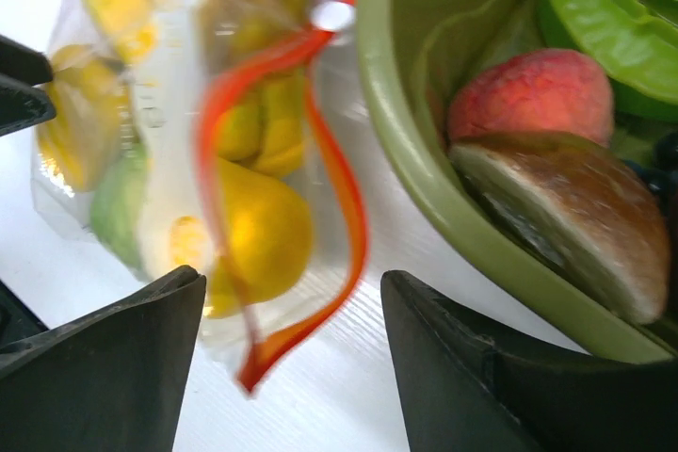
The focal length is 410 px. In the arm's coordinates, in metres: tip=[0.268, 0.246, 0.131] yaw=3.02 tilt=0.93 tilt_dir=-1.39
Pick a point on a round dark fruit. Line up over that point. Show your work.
Round dark fruit: pixel (676, 150)
Spot straight below the gripper: (354, 254)
Offset right in the image ≈ 0.144 m
Offset up in the image ≈ 0.051 m
Image right, in the arm's axes = (cos(yaw), sin(yaw)) = (cos(3.02), sin(3.02)) = (-0.993, 0.121)
Image up, in the arm's axes = (-sin(yaw), cos(yaw)) = (-0.121, -0.993)
Move = offset right × image right + offset up × image up = 0.144 × (-0.993, 0.121) + 0.051 × (-0.121, -0.993) = (-0.149, -0.033) m
New position = tip + move = (0.268, 0.246) + (-0.149, -0.033) = (0.119, 0.213) m
Length of the move = √((-0.149)² + (-0.033)²) = 0.153 m
Lined up before moving (within 0.02 m)? 0.153 ≥ 0.02, so no
